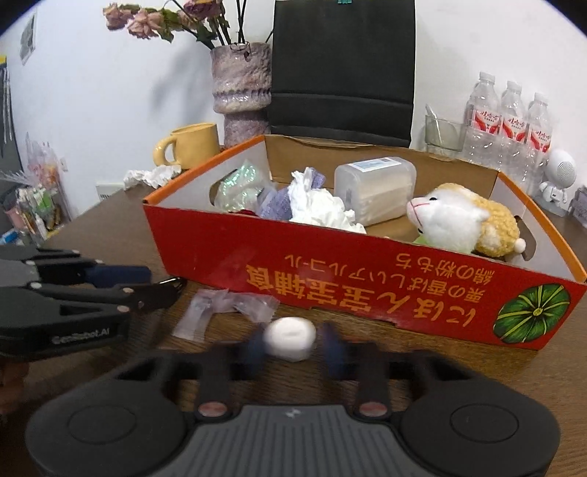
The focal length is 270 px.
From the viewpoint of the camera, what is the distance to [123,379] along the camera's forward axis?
0.211 ft

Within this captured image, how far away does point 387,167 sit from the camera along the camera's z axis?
247 mm

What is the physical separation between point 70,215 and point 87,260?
1.70 meters

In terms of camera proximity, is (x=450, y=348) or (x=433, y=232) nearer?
(x=450, y=348)

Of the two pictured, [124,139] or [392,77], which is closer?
[392,77]

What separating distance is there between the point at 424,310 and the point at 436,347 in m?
0.03

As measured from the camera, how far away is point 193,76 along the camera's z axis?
0.56m

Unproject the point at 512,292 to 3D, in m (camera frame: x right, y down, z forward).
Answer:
(0.127, 0.016, 0.122)

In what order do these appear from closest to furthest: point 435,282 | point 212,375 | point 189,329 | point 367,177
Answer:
1. point 212,375
2. point 435,282
3. point 189,329
4. point 367,177

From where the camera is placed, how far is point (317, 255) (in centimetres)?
15.4

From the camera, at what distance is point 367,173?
238mm

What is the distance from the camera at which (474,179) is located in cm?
28.2

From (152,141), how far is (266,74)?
498 mm

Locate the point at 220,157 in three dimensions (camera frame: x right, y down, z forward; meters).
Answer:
(-0.078, -0.112, 0.262)

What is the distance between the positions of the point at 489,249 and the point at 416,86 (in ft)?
1.30

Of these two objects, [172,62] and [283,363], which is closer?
[283,363]

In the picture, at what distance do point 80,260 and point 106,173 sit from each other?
41.50 inches

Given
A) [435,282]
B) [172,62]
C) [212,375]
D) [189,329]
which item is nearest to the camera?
[212,375]

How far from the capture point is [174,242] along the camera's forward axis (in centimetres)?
19.1

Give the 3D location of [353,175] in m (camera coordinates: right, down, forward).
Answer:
(0.054, -0.082, 0.238)

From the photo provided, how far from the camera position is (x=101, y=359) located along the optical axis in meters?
0.15

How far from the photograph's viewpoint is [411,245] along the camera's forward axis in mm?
129

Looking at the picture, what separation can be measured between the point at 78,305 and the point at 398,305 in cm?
18.1
